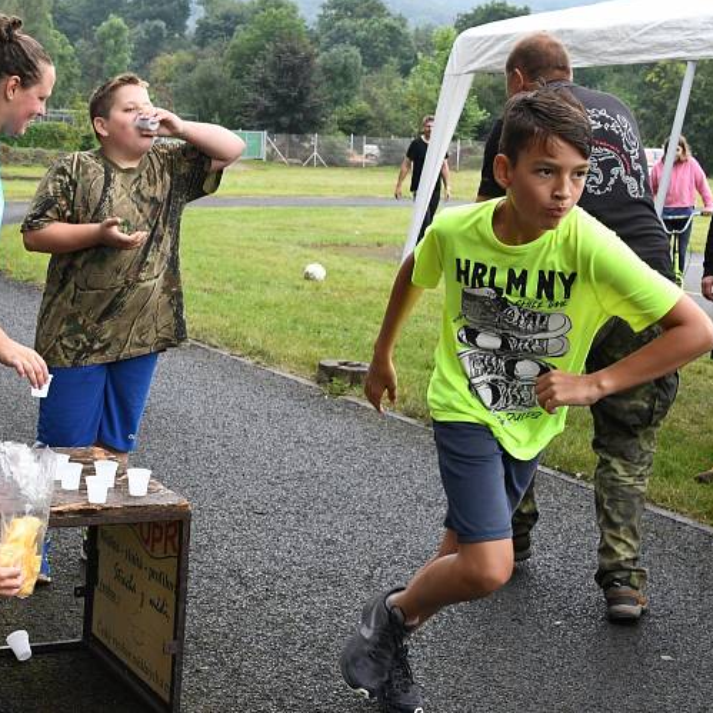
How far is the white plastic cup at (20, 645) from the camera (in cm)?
424.2
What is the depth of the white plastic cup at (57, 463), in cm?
386.3
